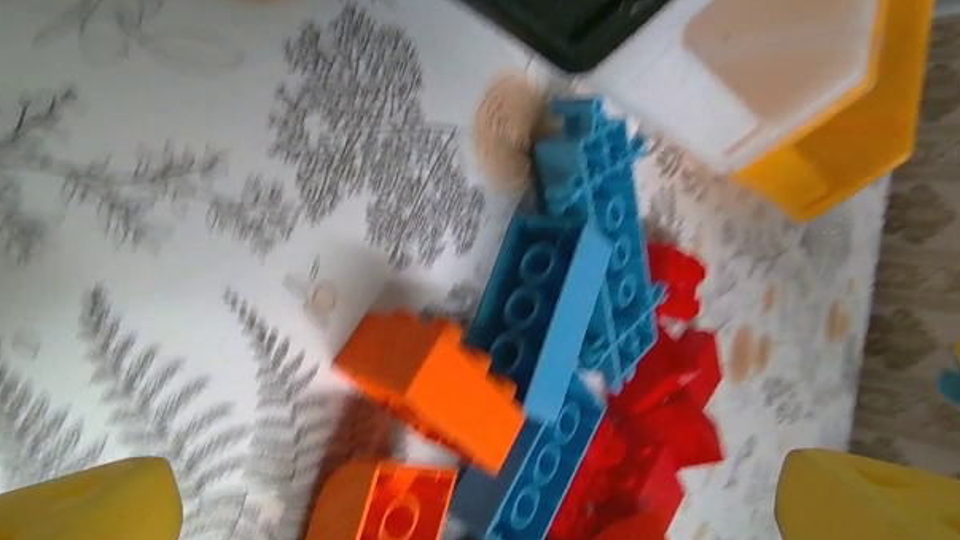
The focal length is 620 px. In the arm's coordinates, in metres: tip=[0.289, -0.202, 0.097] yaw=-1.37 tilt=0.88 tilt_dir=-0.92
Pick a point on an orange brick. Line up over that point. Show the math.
Orange brick: pixel (413, 363)
Spot straight below the gripper: (223, 375)
Error right in the picture ≈ 0.037 m
Error up in the picture ≈ 0.000 m
Picture right, in the arm's axes = (cos(yaw), sin(yaw)) = (cos(-1.37), sin(-1.37)) = (0.199, -0.980)
Picture up, in the arm's axes = (-sin(yaw), cos(yaw)) = (0.980, 0.199)
Move = error right × picture right + error up × picture up = 0.037 × (0.199, -0.980) + 0.000 × (0.980, 0.199) = (0.007, -0.036) m
Target = tip + move = (0.289, -0.202) + (0.007, -0.036) = (0.296, -0.238) m
Length of the move = √(0.007² + (-0.036)²) = 0.037 m
Lined up to begin with (within 0.02 m)? 0.037 ≥ 0.02, so no
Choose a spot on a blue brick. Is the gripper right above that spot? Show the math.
Blue brick: pixel (535, 308)
Spot straight below the gripper: (223, 375)
Error right in the picture ≈ 0.101 m
Error up in the picture ≈ 0.003 m
Picture right, in the arm's axes = (cos(yaw), sin(yaw)) = (cos(-1.37), sin(-1.37)) = (0.199, -0.980)
Picture up, in the arm's axes = (-sin(yaw), cos(yaw)) = (0.980, 0.199)
Move = error right × picture right + error up × picture up = 0.101 × (0.199, -0.980) + 0.003 × (0.980, 0.199) = (0.023, -0.098) m
Target = tip + move = (0.289, -0.202) + (0.023, -0.098) = (0.312, -0.300) m
Length of the move = √(0.023² + (-0.098)²) = 0.101 m
Lined up (within 0.02 m)? 0.101 ≥ 0.02, so no
